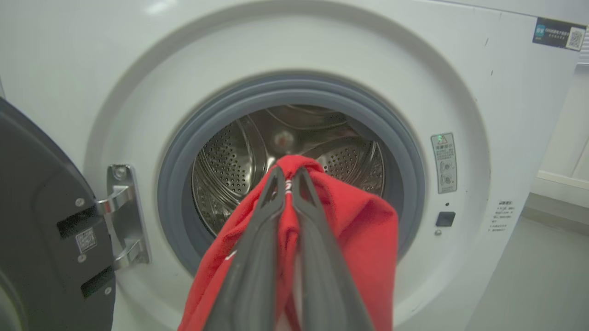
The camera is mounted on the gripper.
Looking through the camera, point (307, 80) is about 23.2 cm away.
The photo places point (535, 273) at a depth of 80.8 cm.
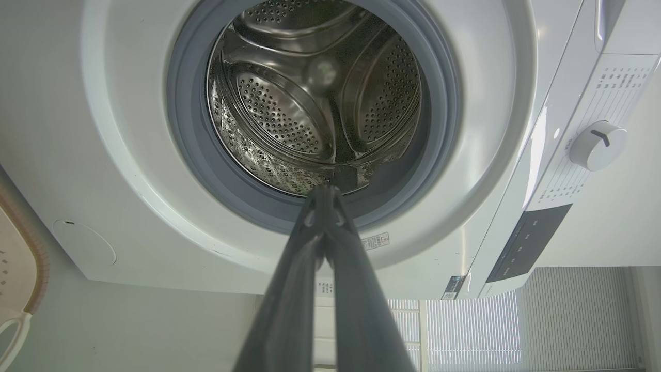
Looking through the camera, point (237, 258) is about 40.8 cm away.
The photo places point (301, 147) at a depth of 74.3 cm.
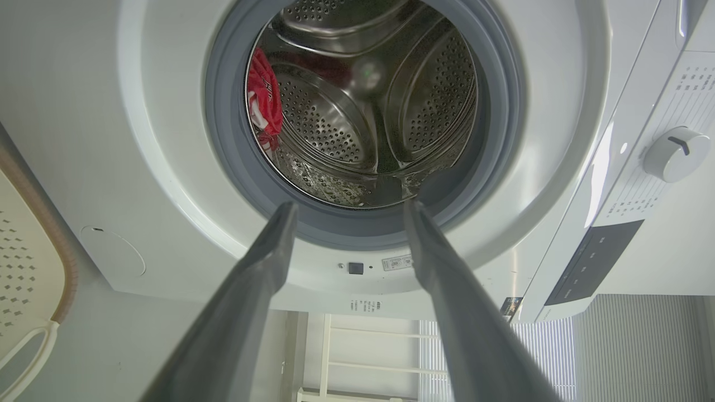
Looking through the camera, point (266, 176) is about 38.9 cm away.
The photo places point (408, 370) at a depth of 220.5 cm.
